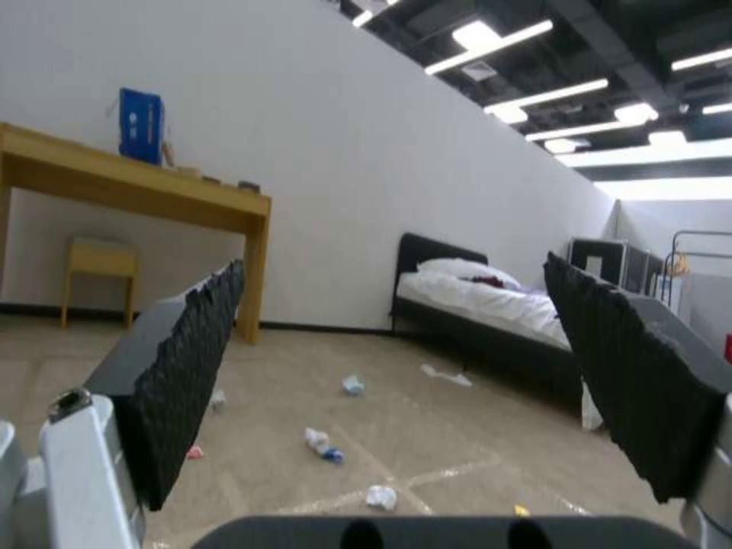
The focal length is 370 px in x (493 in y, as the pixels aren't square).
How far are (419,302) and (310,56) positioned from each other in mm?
1880

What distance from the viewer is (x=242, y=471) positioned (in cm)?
118.5

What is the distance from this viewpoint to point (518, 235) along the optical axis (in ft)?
16.21

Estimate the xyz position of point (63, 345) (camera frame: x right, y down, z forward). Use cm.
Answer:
(-153.9, 28.2, 187.2)

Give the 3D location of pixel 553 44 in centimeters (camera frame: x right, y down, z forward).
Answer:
(298.9, -273.7, 592.1)

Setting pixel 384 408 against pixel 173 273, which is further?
pixel 173 273

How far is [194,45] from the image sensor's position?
8.537 feet

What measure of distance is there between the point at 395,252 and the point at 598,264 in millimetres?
3441

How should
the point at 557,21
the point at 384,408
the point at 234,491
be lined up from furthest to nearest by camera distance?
the point at 557,21 → the point at 384,408 → the point at 234,491

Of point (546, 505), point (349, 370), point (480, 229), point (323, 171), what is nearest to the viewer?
point (546, 505)

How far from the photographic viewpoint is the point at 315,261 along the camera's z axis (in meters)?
3.27

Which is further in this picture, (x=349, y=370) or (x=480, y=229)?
(x=480, y=229)

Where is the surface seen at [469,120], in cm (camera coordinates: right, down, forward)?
(117.5, -130.9, 424.5)

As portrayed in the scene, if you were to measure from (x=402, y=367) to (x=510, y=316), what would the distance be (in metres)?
0.83

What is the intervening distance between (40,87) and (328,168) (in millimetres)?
1929

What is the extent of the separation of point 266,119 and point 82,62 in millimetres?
1163

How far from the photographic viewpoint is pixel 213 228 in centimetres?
270.1

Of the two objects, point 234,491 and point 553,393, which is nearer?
point 234,491

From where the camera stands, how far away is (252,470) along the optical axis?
120.5 centimetres

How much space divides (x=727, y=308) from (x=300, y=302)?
5637 millimetres

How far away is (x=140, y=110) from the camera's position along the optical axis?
2138 mm

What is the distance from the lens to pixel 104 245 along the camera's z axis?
221.5 cm

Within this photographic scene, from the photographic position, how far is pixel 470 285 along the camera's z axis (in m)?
3.13
